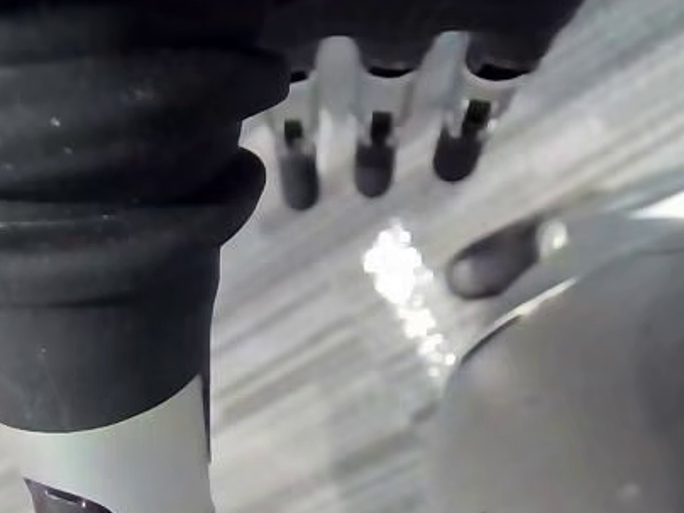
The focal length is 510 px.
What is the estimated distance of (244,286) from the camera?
2.053ft

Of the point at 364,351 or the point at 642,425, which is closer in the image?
the point at 642,425

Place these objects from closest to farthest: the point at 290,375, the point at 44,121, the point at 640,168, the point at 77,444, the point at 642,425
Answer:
the point at 44,121 < the point at 77,444 < the point at 642,425 < the point at 640,168 < the point at 290,375

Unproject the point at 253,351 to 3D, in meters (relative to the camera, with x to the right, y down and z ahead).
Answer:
(-0.111, 0.118, 0.628)

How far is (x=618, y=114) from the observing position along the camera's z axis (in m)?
0.502

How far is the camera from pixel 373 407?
22.98 inches

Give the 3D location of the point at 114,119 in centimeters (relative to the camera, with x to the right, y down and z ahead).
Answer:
(-2.2, -1.3, 4.8)

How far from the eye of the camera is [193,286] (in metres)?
0.067

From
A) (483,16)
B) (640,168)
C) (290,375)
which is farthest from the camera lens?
(290,375)

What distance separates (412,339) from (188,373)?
50.8cm

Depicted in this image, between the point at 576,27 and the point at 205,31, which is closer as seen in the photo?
the point at 205,31

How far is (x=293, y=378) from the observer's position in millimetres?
613

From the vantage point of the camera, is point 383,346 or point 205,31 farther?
point 383,346

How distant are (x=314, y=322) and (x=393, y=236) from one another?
0.457 feet

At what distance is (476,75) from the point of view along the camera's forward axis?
12.8 centimetres

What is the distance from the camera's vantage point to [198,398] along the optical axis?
79mm

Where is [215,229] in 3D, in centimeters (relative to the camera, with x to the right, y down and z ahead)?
(-1.6, -0.3, 6.4)

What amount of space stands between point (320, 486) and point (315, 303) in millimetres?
220

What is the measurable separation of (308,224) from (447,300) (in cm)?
18.0

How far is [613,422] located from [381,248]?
433 millimetres

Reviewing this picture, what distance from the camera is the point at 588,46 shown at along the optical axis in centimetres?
50.6

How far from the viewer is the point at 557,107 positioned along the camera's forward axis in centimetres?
51.6

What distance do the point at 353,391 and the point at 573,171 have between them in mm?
334
